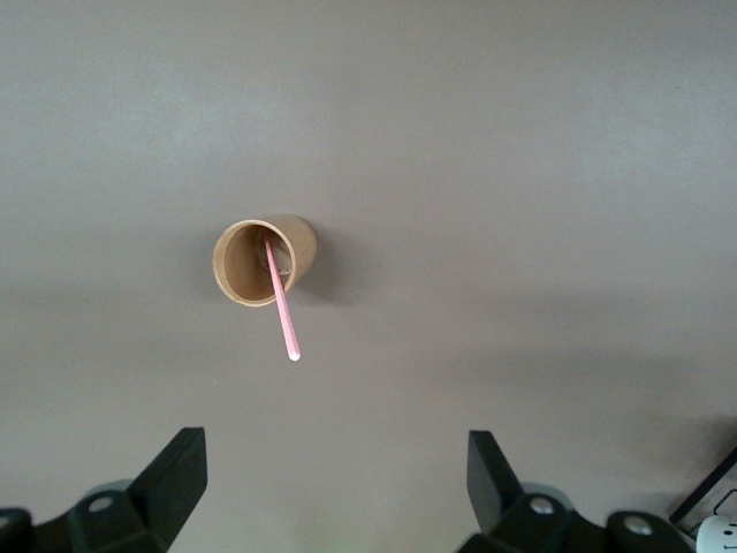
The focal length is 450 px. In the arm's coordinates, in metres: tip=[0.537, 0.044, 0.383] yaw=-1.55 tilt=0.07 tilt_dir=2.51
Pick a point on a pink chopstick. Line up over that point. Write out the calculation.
Pink chopstick: pixel (293, 348)
Where the gripper would land: (372, 273)
Gap right in the picture ≈ -0.062 m
Gap up in the picture ≈ -0.035 m
Picture right, in the arm's axes = (cos(yaw), sin(yaw)) = (cos(-1.55), sin(-1.55)) = (0.021, -1.000)
Picture up, in the arm's axes = (-sin(yaw), cos(yaw)) = (1.000, 0.021)
Move = gap right · picture right + gap up · picture up = -0.062 · (0.021, -1.000) + (-0.035) · (1.000, 0.021) = (-0.036, 0.061) m
Goal = tip + move = (0.537, 0.044) + (-0.036, 0.061) = (0.501, 0.105) m
Distance to move = √((-0.036)² + 0.061²) = 0.071 m
Lined up before the move (within 0.02 m)? 0.071 ≥ 0.02, so no
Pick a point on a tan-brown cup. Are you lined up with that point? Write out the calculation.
Tan-brown cup: pixel (238, 256)
Where the gripper would land: (372, 273)
Gap right in the picture ≈ -0.136 m
Gap up in the picture ≈ 0.032 m
Picture right, in the arm's axes = (cos(yaw), sin(yaw)) = (cos(-1.55), sin(-1.55)) = (0.021, -1.000)
Picture up, in the arm's axes = (-sin(yaw), cos(yaw)) = (1.000, 0.021)
Move = gap right · picture right + gap up · picture up = -0.136 · (0.021, -1.000) + 0.032 · (1.000, 0.021) = (0.029, 0.137) m
Goal = tip + move = (0.537, 0.044) + (0.029, 0.137) = (0.566, 0.181) m
Distance to move = √(0.029² + 0.137²) = 0.140 m
Lined up (within 0.02 m)? 0.140 ≥ 0.02, so no
